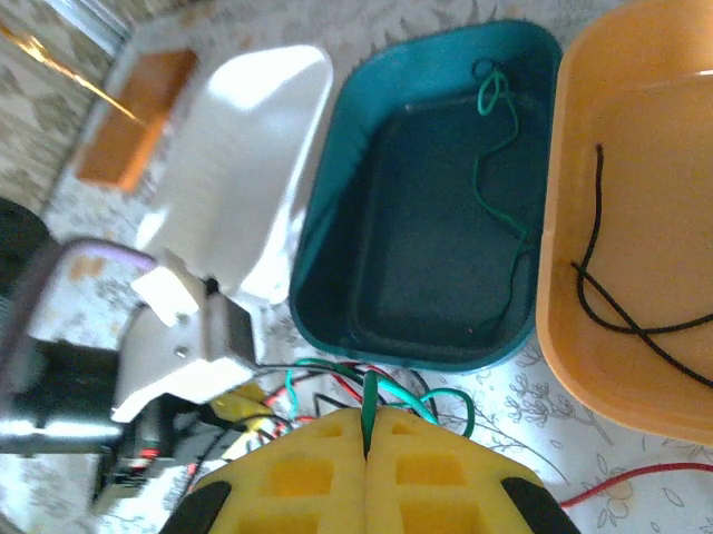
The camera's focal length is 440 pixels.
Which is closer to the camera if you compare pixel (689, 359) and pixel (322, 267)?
pixel (689, 359)

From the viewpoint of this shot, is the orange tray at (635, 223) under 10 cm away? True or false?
false

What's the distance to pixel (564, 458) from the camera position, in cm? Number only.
24.8

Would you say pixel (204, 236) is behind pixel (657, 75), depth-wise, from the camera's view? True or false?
true

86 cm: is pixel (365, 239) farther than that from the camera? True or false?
false

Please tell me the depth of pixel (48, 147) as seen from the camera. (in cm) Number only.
70.6

